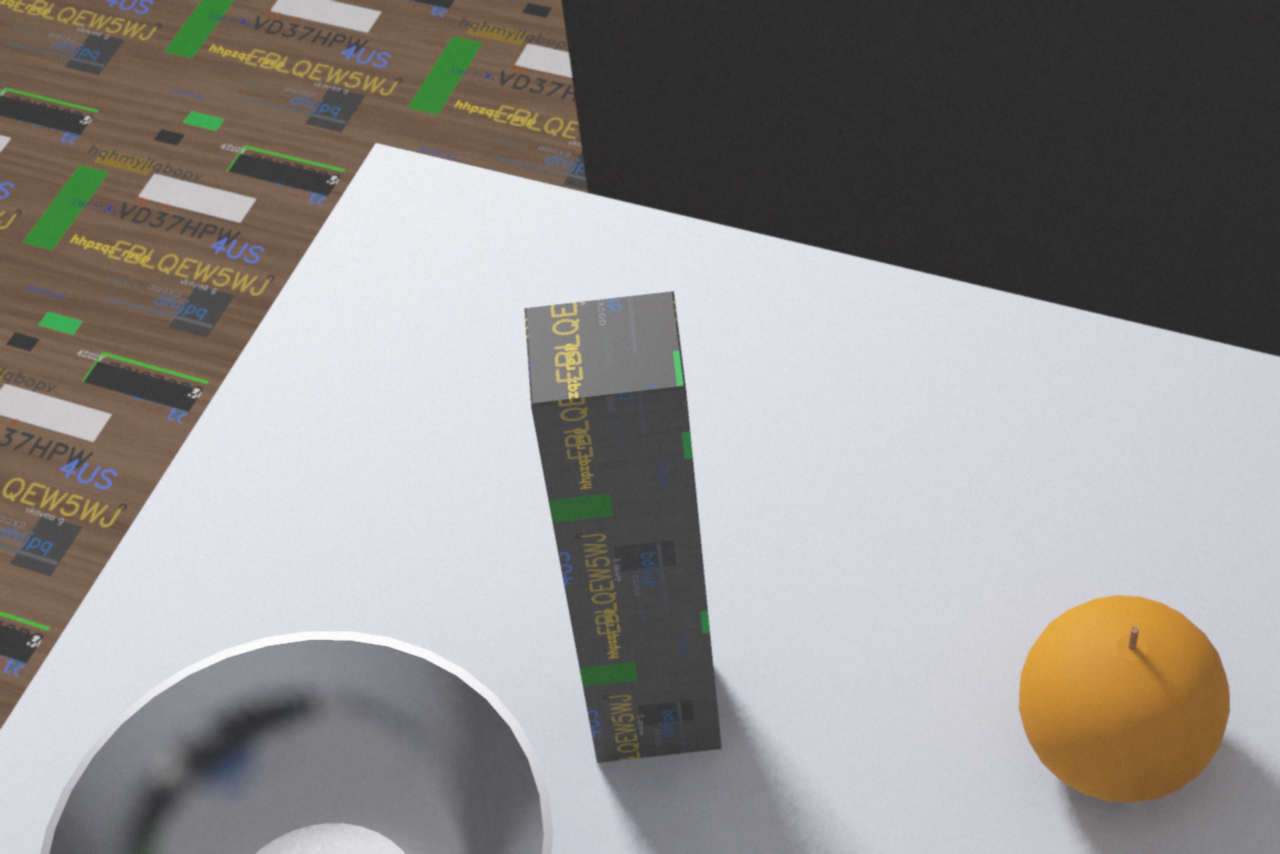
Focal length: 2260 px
- In this picture, how far from the camera is the box at pixel 626,519?
- 67 centimeters
- What distance is there between the spot at 1056,714 and the box at pixel 626,519?
- 16 centimeters
- In this picture, how far from the camera is the spot at 49,645?
- 168 centimeters
- Which object, the spot at 1139,704 or the spot at 1181,8, has more distance to the camera?
- The spot at 1181,8
